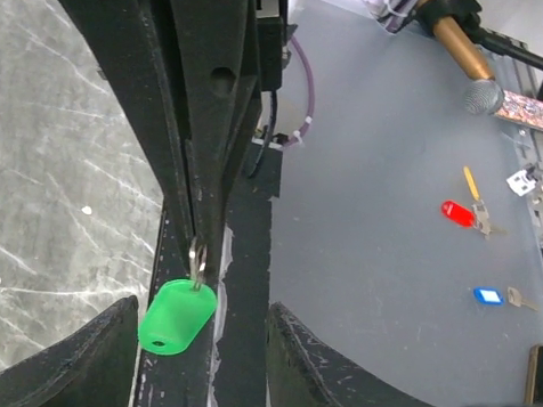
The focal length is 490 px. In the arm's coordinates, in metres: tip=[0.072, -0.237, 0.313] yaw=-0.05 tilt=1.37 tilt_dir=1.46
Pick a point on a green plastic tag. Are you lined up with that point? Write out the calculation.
Green plastic tag: at (184, 306)
Going straight down, the gripper lands at: (168, 353)
Error right in the picture ≈ 0.001 m
Error up in the picture ≈ 0.013 m
Picture right, in the arm's axes = (cos(yaw), sin(yaw)) = (cos(-0.05), sin(-0.05)) = (0.999, -0.050)
Picture up, in the arm's axes = (-sin(yaw), cos(yaw)) = (0.050, 0.999)
Move = error right · picture right + error up · picture up = 0.001 · (0.999, -0.050) + 0.013 · (0.050, 0.999) = (0.002, 0.013) m
Target = tip + move = (0.072, -0.237) + (0.002, 0.013) = (0.074, -0.224) m
Distance to move = √(0.002² + 0.013²) = 0.013 m
Lined up (within 0.02 m)? 0.013 < 0.02, so yes
